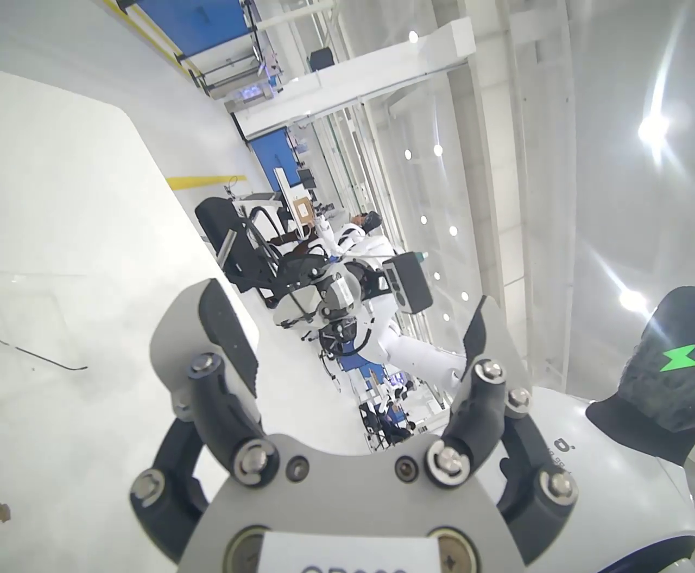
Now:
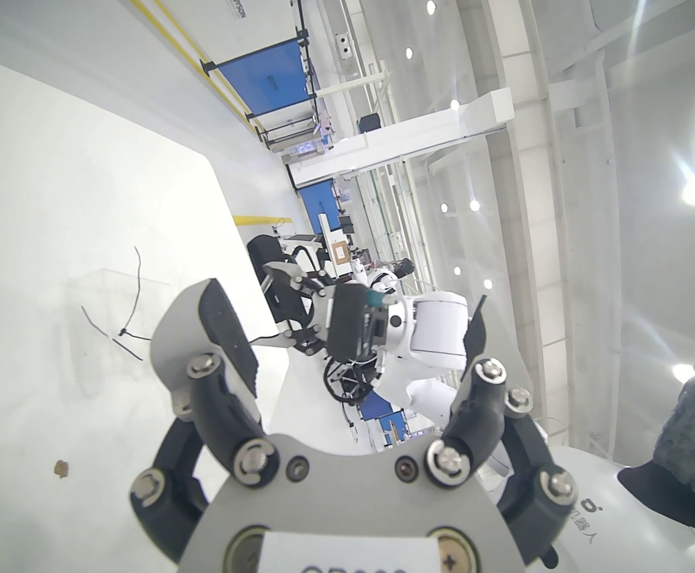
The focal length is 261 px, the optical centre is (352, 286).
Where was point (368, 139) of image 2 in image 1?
[321, 78]
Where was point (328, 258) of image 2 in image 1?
[290, 217]
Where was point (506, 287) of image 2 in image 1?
[470, 233]
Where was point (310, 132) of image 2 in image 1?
[254, 73]
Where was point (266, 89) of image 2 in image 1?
[197, 24]
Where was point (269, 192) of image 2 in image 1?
[215, 146]
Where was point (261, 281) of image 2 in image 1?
[218, 250]
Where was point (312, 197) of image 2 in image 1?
[265, 149]
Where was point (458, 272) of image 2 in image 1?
[424, 221]
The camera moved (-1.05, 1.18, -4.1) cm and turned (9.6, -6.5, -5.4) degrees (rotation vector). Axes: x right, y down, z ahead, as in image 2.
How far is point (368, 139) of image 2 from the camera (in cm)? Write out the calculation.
In image 1: (321, 78)
Lens distortion: too large to triangulate
Depth: about 428.7 cm
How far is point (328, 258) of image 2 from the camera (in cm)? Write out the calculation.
In image 1: (290, 217)
Lens distortion: small
Corrected for the turn = (290, 217) rotated by (-9.6, 6.5, 5.4) degrees = (326, 259)
Parallax in x = 326 - 328 = -2 px, too small to triangulate
Depth: about 262.6 cm
